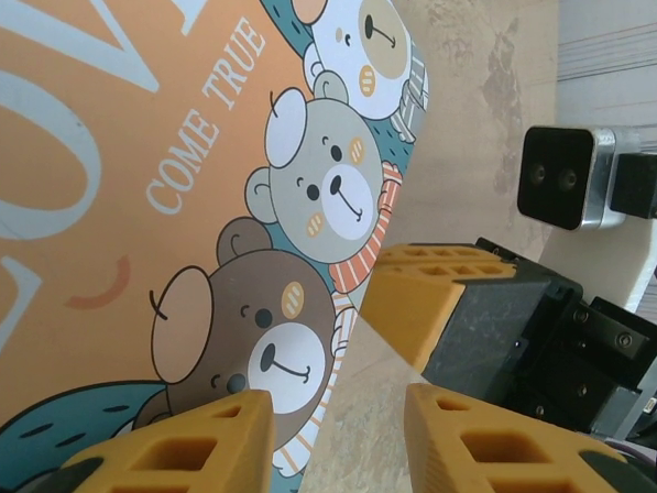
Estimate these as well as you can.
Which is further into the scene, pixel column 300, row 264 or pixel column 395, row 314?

Pixel column 395, row 314 is the more distant one.

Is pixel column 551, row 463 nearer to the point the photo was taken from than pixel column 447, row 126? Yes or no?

yes

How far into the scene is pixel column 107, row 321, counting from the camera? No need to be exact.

Its depth is about 7 cm.

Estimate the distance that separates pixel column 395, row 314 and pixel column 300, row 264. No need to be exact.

Straight line: 6 cm.

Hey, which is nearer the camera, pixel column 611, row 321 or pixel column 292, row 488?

Pixel column 292, row 488.

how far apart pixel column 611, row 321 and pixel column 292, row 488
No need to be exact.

Looks like 13 cm.

